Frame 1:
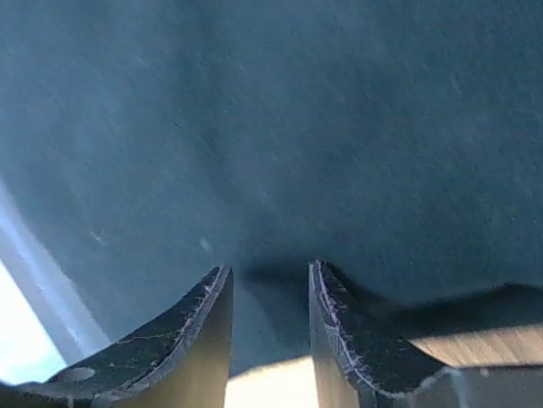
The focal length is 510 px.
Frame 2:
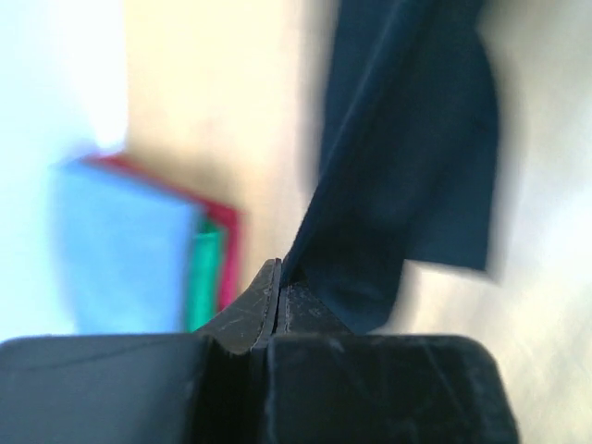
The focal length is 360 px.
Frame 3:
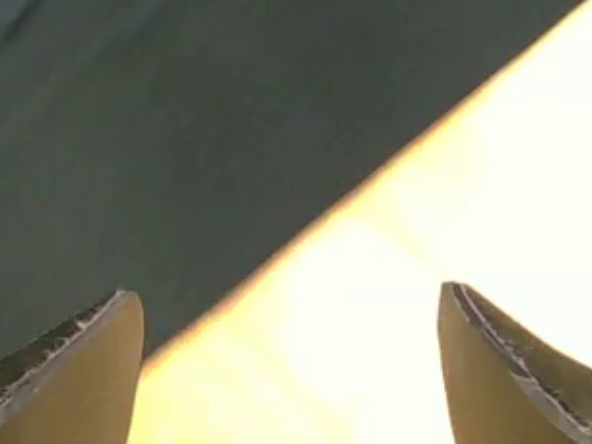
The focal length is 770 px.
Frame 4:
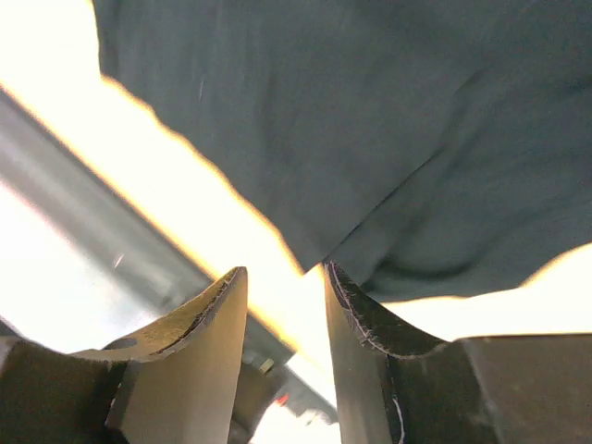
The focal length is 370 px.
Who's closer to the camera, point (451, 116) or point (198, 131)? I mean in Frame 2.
point (451, 116)
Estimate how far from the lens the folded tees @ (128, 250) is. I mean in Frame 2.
0.408 metres
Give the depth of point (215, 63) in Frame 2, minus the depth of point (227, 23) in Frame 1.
0.235 metres
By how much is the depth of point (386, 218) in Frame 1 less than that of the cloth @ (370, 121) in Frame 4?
0.051 metres
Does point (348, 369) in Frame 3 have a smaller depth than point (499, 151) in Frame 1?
no
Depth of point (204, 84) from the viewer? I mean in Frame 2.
0.396 metres
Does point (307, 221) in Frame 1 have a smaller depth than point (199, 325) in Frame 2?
yes
